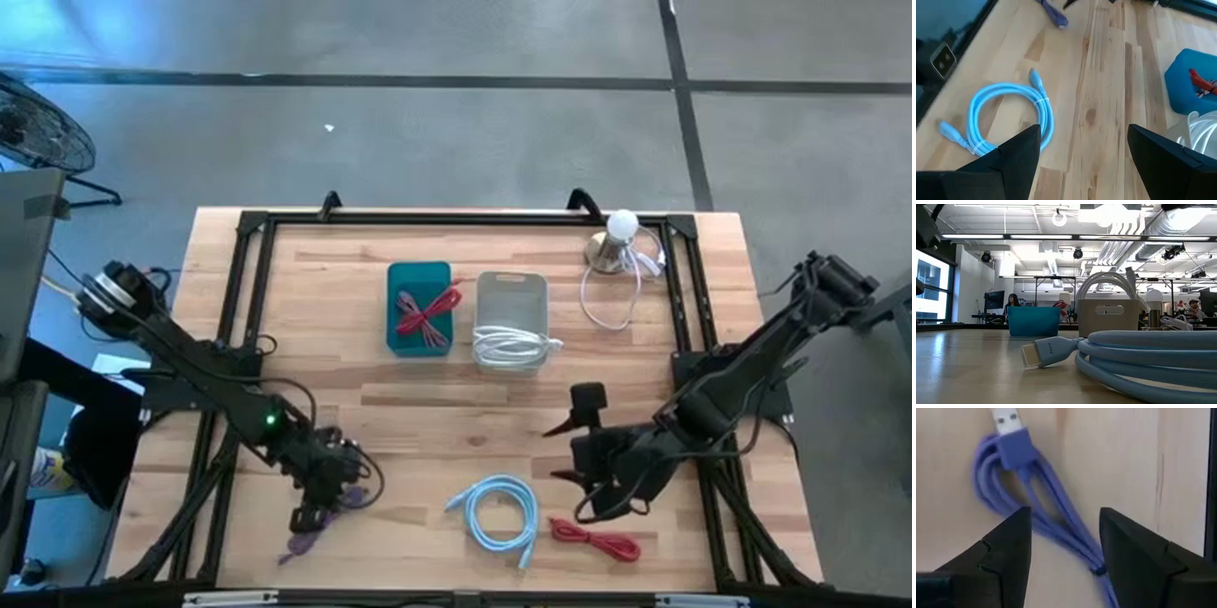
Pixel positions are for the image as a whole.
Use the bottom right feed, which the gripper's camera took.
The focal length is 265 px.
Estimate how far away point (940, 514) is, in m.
0.122
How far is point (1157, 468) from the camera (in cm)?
17.3
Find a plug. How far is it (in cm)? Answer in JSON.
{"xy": [1009, 429], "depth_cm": 11.6}
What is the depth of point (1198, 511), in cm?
19.5
